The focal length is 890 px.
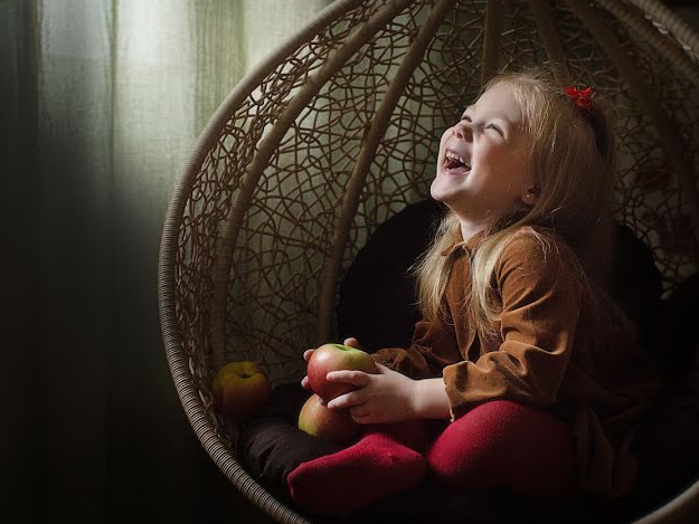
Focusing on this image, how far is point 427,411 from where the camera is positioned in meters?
1.03

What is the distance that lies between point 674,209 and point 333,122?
582mm

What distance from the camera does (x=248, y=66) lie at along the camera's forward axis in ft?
4.84

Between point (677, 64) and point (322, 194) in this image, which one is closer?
point (677, 64)

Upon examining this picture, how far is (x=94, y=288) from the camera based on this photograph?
1.41 metres

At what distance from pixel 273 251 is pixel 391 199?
0.84ft

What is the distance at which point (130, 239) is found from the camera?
1.44 m

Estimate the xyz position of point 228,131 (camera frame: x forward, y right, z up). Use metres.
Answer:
(1.26, -0.17, 0.19)

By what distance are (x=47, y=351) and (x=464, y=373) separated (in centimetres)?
70

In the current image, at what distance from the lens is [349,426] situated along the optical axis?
43.5 inches

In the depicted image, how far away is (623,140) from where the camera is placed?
1.44 meters

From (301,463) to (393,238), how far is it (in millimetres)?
499

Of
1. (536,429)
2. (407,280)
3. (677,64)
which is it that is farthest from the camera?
(407,280)

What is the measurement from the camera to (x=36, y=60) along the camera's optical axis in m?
1.33

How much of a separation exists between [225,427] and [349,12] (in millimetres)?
603

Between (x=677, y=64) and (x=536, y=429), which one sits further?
(x=677, y=64)

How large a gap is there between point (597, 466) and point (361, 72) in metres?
0.77

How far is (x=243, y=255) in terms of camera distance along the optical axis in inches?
58.3

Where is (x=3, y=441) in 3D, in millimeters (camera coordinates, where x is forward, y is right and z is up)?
(1341, -521, -271)

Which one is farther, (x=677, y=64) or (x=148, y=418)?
(x=148, y=418)

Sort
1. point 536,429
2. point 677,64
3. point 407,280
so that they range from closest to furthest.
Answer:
point 536,429
point 677,64
point 407,280

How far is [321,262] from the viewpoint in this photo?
152cm

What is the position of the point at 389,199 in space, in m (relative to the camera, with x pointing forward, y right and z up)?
(1.55, 0.07, 0.11)
